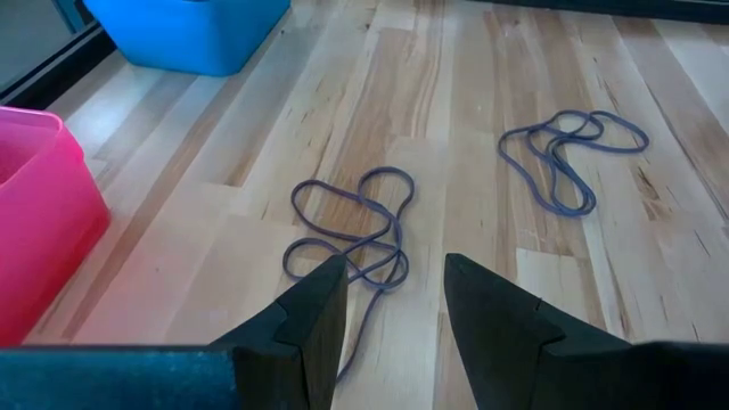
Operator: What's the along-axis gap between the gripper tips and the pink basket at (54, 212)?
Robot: About 7.4 centimeters.
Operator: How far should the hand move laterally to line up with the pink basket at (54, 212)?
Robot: Close to 16.7 centimeters left.
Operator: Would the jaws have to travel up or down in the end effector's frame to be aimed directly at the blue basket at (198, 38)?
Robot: Go up.
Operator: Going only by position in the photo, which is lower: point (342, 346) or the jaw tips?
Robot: Point (342, 346) is lower in the photo.
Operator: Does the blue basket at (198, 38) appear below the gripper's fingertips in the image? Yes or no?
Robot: No.
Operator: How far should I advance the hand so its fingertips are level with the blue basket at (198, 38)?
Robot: Roughly 22.4 centimeters ahead of the tips.
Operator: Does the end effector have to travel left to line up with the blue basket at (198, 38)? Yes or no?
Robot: Yes
